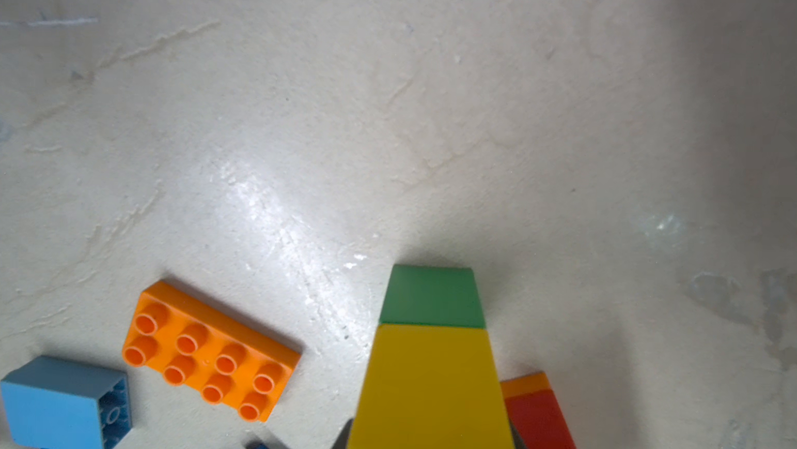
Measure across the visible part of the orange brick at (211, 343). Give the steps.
Actual size ≈ 3.3 cm
Endpoints: (189, 386), (225, 316)
Size in the image = √((225 − 189)² + (386 − 316)²) = 79 px
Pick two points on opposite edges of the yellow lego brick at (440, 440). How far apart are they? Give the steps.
Actual size ≈ 3.4 cm
Endpoints: (348, 440), (512, 440)
Size in the image = 512 − 348 = 164 px
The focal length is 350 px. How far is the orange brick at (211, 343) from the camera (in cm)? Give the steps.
Depth = focal length × actual size / size in the image = 350 × 3.3 / 79 = 14.6 cm
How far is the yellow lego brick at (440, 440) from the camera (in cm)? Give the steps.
Depth = focal length × actual size / size in the image = 350 × 3.4 / 164 = 7.3 cm
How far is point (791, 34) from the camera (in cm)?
11.1
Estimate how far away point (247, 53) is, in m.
0.115
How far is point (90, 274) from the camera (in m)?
0.142
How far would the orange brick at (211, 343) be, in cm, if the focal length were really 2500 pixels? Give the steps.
Depth = focal length × actual size / size in the image = 2500 × 3.3 / 79 = 104.4 cm
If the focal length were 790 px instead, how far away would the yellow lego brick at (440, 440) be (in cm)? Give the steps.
Depth = focal length × actual size / size in the image = 790 × 3.4 / 164 = 16.4 cm
